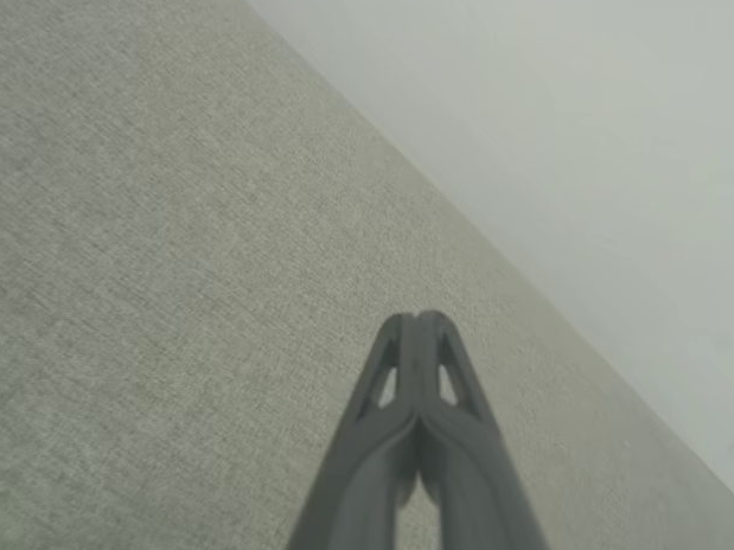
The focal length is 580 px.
- Tell me the distance between the spot at (570, 242) and the spot at (403, 228). I need it in cm. No need to be exact. Spell it out.
- Forty centimetres.
- whats closer to the camera the spot at (357, 64) or the spot at (147, 18)
- The spot at (147, 18).
- For the spot at (591, 58) and the spot at (403, 228), whose distance to the camera is larger?
- The spot at (591, 58).
- Tell me: the spot at (549, 490) or the spot at (570, 242), which is nearer the camera?
- The spot at (549, 490).
- The spot at (150, 13): more than 20 centimetres from the lens or not? Reply YES or NO.
- YES.
- how far is it the spot at (147, 18) to the spot at (357, 64)
I need it in cm. No need to be exact. Spell it out.
- Thirty-six centimetres.
- How far would I have to move to get from the spot at (591, 58) to the spot at (150, 13) in a straight line in cm? No need to be exact. Spell it out.
- Forty-five centimetres.
